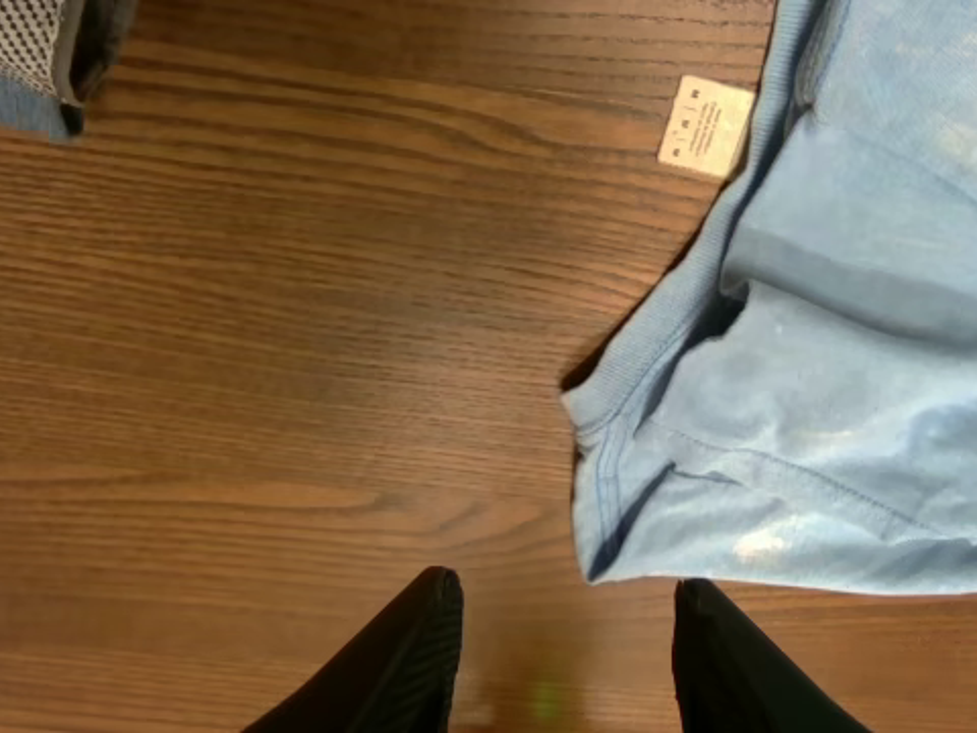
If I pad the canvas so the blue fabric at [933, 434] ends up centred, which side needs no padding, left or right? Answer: left
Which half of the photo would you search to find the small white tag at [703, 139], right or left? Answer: right
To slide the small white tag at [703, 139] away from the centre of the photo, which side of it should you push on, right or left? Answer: left
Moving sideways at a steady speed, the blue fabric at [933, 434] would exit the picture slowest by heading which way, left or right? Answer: left
